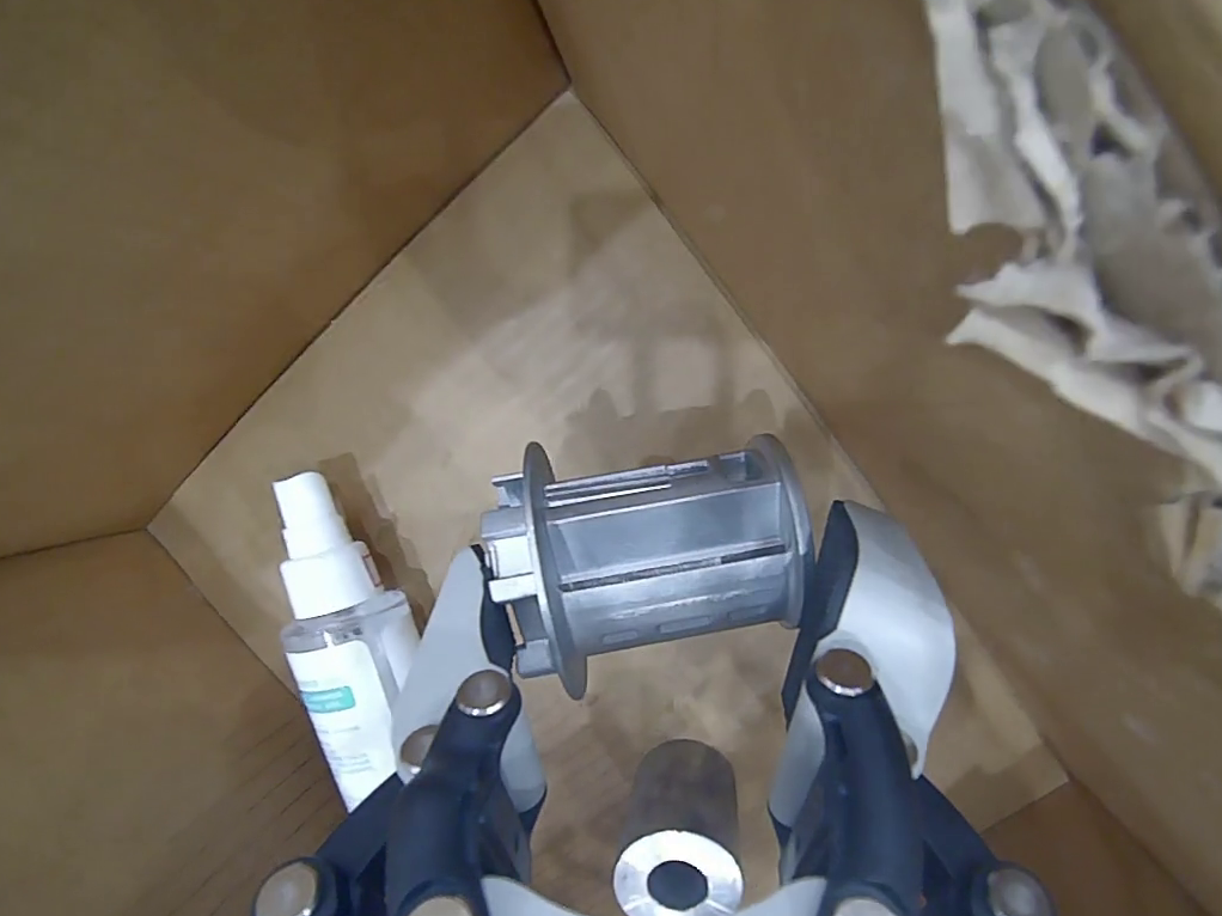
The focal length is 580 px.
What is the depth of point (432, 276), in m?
0.188
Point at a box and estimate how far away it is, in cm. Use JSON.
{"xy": [232, 127], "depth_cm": 10.8}
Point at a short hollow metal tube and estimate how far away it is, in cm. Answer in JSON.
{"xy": [686, 819], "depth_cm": 16.9}
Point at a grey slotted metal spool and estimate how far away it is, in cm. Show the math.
Location: (657, 567)
Edge pixels: (484, 573), (811, 563)
Size in the image = √((811 − 484)² + (573 − 563)²) = 327 px
Actual size ≈ 6.1 cm
Distance = focal length × actual size / size in the image = 580 × 6.1 / 327 = 10.8 cm
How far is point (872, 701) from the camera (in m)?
0.080
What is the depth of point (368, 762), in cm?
18.0
